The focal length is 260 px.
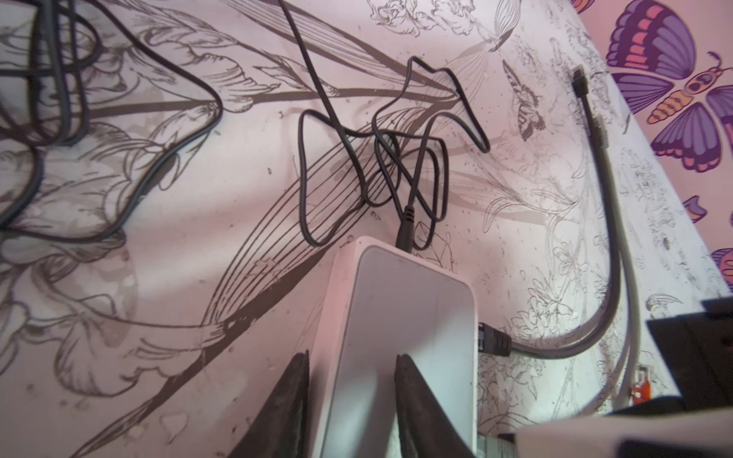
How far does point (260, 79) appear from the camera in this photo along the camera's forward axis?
0.427ft

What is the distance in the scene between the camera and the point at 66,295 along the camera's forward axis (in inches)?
3.10

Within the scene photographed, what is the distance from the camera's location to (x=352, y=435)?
0.261 ft

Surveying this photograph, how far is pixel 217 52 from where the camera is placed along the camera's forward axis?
0.405 feet

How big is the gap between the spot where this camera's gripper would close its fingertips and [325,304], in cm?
2.5

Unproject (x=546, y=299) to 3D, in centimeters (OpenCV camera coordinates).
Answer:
(14.1, 5.2, 18.7)

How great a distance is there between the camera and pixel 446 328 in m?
0.108

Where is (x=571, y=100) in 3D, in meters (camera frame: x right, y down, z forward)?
(0.279, -0.145, 0.326)

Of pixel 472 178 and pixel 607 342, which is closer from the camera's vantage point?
pixel 472 178

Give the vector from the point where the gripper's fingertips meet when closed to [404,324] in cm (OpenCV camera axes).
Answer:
(2.1, -1.5, 0.4)

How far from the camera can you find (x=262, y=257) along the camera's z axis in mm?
107

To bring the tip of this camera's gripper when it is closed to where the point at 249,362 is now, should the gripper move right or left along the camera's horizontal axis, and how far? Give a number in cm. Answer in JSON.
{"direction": "left", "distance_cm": 3.7}

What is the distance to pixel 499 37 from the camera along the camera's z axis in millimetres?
277

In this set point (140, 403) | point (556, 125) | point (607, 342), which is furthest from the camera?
point (556, 125)

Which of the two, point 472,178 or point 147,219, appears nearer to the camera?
point 147,219

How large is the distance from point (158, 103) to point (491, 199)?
203mm

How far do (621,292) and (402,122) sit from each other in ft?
0.869

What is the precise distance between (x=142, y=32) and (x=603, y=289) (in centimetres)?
35.9

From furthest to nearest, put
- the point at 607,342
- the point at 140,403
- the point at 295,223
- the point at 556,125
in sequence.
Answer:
the point at 556,125
the point at 607,342
the point at 295,223
the point at 140,403

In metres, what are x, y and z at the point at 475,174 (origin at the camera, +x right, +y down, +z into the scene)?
(0.091, -0.034, 0.190)

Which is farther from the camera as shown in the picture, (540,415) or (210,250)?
(540,415)

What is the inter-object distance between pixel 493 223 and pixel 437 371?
120 mm

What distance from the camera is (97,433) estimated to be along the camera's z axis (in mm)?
74

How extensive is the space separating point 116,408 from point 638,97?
757 mm

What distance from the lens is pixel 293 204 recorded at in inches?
4.70

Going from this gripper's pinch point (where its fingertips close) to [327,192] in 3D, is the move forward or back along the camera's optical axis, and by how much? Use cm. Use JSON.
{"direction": "forward", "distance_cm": 3.5}
